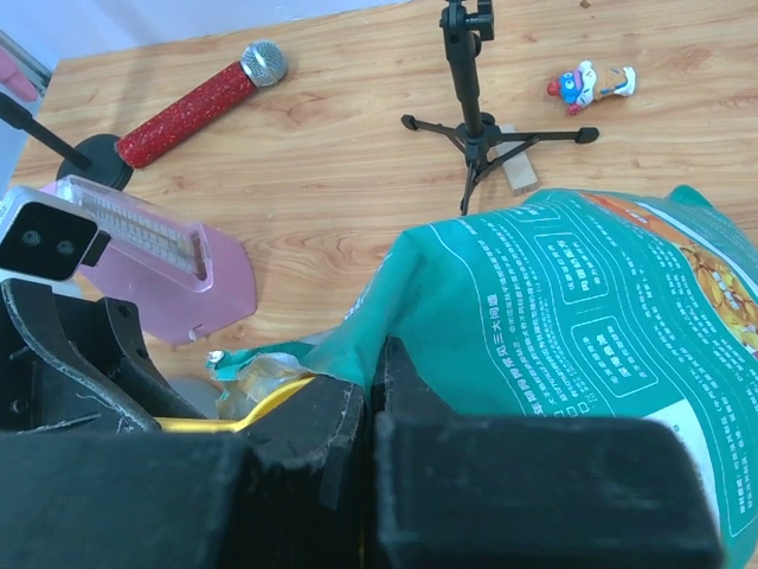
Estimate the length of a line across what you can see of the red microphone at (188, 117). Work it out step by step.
Real size ≈ 23.1 cm
Endpoints: (126, 163), (279, 51)
Size in the image = √((279 − 126)² + (163 − 51)²) = 190 px
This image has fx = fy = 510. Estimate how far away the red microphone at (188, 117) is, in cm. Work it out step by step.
Distance from the camera = focal length × real size ÷ size in the image = 510 × 23.1 ÷ 190 = 62.0 cm
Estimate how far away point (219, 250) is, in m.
0.500
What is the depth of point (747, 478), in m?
0.147
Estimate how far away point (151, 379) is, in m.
0.250
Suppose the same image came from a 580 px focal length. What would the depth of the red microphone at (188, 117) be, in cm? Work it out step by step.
Distance from the camera = focal length × real size ÷ size in the image = 580 × 23.1 ÷ 190 = 70.5 cm
